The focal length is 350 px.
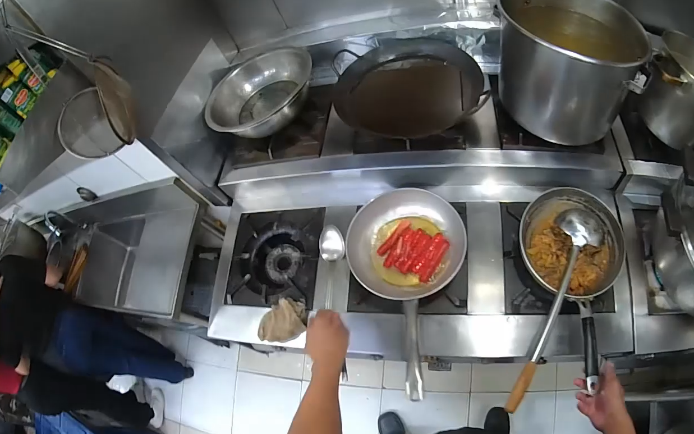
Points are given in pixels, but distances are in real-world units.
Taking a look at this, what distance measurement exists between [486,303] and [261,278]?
658 mm

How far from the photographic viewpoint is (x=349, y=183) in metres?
0.993

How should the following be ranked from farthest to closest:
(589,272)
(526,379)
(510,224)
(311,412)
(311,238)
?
(311,238)
(510,224)
(589,272)
(526,379)
(311,412)

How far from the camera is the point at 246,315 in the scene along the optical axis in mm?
919

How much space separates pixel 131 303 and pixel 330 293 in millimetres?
712

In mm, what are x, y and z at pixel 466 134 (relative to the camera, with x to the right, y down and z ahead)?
(303, -220, 843)

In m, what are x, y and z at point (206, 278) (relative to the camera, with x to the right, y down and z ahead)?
(-0.604, 0.244, 1.379)

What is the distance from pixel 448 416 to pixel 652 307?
0.923 m

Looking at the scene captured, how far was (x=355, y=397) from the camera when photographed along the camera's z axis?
4.440 feet

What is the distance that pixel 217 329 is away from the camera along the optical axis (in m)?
0.925

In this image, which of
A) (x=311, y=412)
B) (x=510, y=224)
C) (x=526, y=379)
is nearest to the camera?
(x=311, y=412)

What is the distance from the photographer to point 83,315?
112.5 cm

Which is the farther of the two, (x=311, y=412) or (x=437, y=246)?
(x=437, y=246)

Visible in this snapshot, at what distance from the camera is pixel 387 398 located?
1.311 meters

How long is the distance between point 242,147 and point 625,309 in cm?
117.4

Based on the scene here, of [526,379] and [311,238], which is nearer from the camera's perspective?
[526,379]

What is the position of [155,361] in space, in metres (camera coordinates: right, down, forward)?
(-1.060, 0.732, 1.548)

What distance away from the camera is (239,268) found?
982 millimetres

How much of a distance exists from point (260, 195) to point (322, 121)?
0.302 metres

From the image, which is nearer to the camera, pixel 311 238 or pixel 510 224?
pixel 510 224

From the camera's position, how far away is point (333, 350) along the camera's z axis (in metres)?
0.580

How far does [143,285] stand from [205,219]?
315 millimetres

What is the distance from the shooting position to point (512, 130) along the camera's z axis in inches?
30.45
